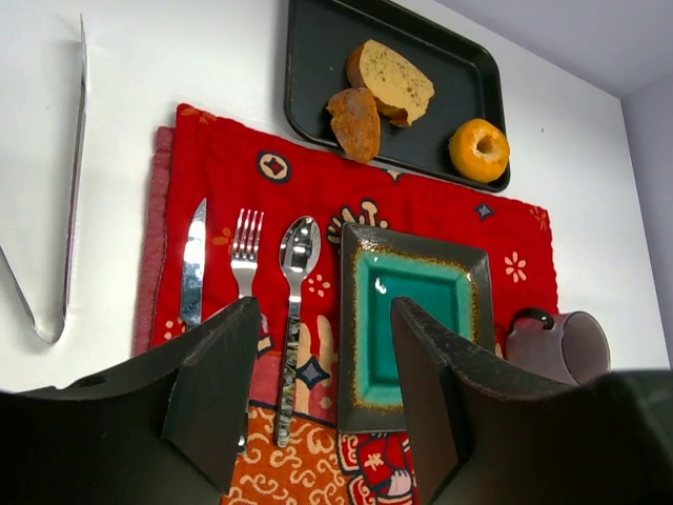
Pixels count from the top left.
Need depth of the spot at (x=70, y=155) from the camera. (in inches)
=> 13.4 in
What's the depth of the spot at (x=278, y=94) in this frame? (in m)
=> 0.452 m
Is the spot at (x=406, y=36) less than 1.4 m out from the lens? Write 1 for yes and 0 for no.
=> 1
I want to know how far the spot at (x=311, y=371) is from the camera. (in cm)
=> 39.2 cm
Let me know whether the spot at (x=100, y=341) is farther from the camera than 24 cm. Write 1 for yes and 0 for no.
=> 1
